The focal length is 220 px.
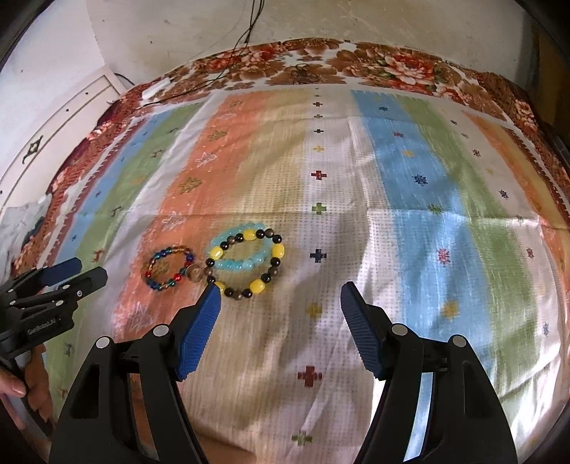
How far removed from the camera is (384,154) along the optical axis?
0.29 m

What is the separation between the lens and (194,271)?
8.88 inches

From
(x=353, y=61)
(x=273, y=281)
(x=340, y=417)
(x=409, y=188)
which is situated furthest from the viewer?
(x=353, y=61)

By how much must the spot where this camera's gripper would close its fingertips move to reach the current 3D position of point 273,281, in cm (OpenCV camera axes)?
(-1.2, 1.0, 8.0)

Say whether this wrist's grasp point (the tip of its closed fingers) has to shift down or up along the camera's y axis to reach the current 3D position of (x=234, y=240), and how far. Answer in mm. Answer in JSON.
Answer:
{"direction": "up", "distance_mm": 29}

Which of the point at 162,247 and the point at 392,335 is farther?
the point at 162,247

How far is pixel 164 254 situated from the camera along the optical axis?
0.797ft

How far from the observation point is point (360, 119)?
1.170 ft

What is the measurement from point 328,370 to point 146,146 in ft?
1.83

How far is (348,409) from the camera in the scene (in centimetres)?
12.9

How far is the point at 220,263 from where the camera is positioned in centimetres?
22.3

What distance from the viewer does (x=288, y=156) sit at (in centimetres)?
30.8

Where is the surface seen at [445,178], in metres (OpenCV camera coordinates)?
(0.236, -0.081, 0.250)

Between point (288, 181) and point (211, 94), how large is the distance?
1.592ft

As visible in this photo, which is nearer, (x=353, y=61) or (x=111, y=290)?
(x=111, y=290)

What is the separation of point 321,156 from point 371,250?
0.531 ft

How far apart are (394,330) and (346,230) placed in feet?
0.53

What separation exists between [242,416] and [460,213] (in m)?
0.33

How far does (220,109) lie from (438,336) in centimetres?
57.6

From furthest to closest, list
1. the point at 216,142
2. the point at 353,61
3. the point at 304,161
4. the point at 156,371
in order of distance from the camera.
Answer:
the point at 353,61
the point at 216,142
the point at 304,161
the point at 156,371

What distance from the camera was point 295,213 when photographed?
9.78 inches

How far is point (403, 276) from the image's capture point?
189mm

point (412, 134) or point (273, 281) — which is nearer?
point (273, 281)

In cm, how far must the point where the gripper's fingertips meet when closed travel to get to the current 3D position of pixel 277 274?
8.3

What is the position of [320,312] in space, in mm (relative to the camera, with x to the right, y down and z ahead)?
(32, 69, 184)

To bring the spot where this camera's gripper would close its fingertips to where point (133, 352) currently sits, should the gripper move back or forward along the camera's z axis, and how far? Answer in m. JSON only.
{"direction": "back", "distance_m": 0.071}

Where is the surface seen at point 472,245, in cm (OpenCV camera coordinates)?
(22.7, 1.4, 19.1)
